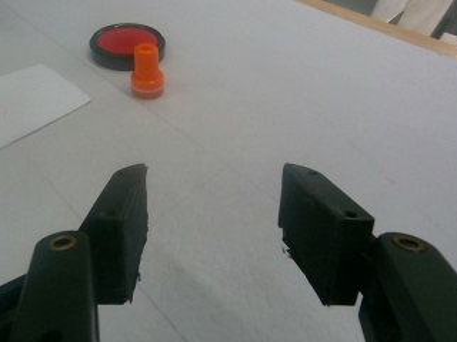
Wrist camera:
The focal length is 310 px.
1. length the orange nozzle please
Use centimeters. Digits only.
4.1
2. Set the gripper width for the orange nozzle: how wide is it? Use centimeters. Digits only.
2.1
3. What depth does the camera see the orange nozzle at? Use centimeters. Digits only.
23.5
